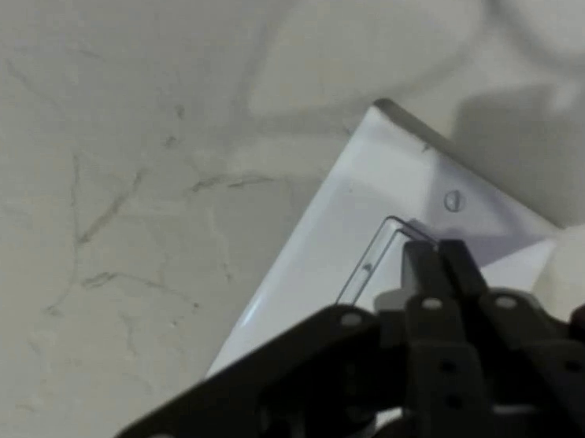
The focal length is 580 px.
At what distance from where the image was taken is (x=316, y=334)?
0.115 metres

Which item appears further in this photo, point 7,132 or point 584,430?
point 7,132

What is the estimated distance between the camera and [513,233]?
0.191 m

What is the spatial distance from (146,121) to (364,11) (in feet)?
0.262

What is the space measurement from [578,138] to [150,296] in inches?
6.08

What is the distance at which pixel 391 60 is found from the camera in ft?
0.632

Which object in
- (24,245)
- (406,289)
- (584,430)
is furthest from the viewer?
(24,245)

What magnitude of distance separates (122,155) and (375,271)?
0.287 ft

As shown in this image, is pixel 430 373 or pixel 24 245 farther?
pixel 24 245

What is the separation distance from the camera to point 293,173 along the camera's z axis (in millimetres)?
188

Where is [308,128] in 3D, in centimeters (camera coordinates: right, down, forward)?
(0.5, -3.0, 18.9)

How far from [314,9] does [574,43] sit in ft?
0.303

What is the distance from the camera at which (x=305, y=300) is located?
184 millimetres

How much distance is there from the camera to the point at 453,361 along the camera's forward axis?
98 millimetres

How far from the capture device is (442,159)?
0.625ft

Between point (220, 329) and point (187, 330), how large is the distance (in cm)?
1.0

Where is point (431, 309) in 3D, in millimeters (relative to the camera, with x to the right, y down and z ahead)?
(30, 20, 124)

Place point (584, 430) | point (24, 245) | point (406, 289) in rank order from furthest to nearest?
1. point (24, 245)
2. point (406, 289)
3. point (584, 430)

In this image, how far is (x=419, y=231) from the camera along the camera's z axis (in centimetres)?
18.7

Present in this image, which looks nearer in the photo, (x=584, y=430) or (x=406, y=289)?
(x=584, y=430)

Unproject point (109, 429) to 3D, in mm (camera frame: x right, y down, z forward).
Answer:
(-56, 65, 181)

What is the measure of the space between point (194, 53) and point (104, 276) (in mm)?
75

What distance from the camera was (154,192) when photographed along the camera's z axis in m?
0.184
